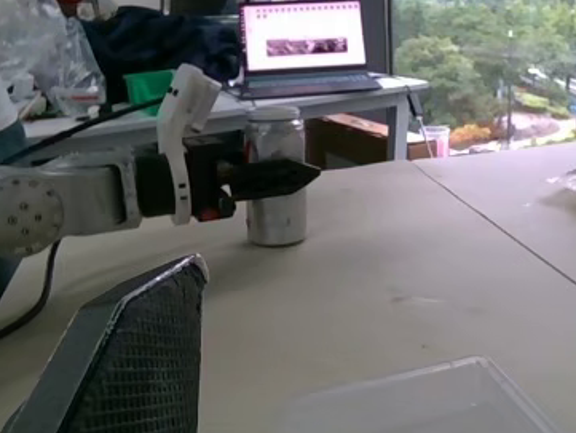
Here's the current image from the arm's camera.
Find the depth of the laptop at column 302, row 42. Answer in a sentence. The camera sees the laptop at column 302, row 42 at a depth of 64.9 inches.
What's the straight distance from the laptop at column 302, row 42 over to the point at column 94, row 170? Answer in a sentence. The vector from the laptop at column 302, row 42 to the point at column 94, row 170 has a length of 50.4 inches.
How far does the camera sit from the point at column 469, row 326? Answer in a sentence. From the viewpoint of this photo, the point at column 469, row 326 is 15.5 inches away.
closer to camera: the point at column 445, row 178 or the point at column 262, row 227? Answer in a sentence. Of the point at column 445, row 178 and the point at column 262, row 227, nearest the camera position is the point at column 262, row 227.
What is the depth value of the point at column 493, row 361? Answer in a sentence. The z-distance from the camera to the point at column 493, row 361 is 13.7 inches.
